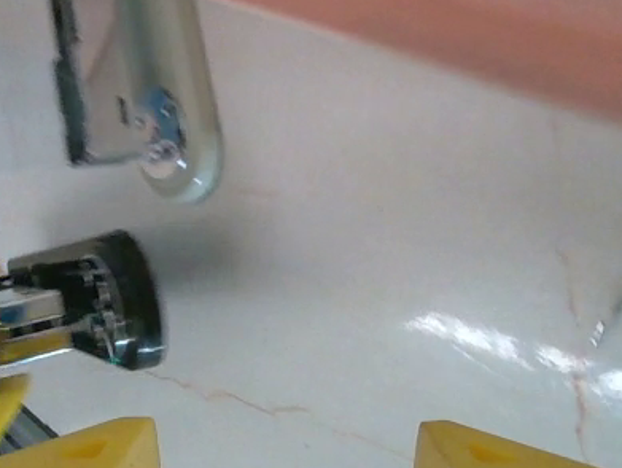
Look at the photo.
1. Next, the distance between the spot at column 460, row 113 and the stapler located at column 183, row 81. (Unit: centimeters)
They're about 8.7 cm apart.
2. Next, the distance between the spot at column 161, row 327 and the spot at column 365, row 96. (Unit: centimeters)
They're about 7.5 cm apart.
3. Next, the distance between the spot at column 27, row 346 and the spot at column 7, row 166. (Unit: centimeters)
They're about 18.2 cm apart.
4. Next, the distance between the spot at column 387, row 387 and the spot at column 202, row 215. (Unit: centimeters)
They're about 7.9 cm apart.
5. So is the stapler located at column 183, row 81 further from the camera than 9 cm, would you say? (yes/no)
Yes.
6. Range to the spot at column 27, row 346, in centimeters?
Roughly 14.4 cm from the viewpoint.
